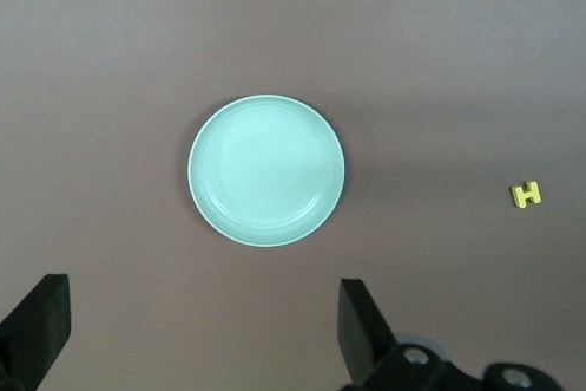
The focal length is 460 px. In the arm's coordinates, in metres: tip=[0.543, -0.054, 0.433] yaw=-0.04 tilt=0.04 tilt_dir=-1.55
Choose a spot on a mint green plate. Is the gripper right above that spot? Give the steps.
Mint green plate: at (267, 157)
Spot straight below the gripper: (226, 132)
Offset right in the picture ≈ 0.053 m
Offset up in the picture ≈ -0.035 m
Picture right, in the arm's axes = (cos(yaw), sin(yaw)) = (cos(-0.04), sin(-0.04)) = (0.999, -0.040)
Picture up, in the arm's axes = (-sin(yaw), cos(yaw)) = (0.040, 0.999)
Move = offset right × picture right + offset up × picture up = 0.053 × (0.999, -0.040) + (-0.035) × (0.040, 0.999) = (0.052, -0.037) m
New position = tip + move = (0.543, -0.054) + (0.052, -0.037) = (0.595, -0.091) m
Distance to move = √(0.052² + (-0.037)²) = 0.064 m
Lined up (within 0.02 m)? 0.064 ≥ 0.02, so no
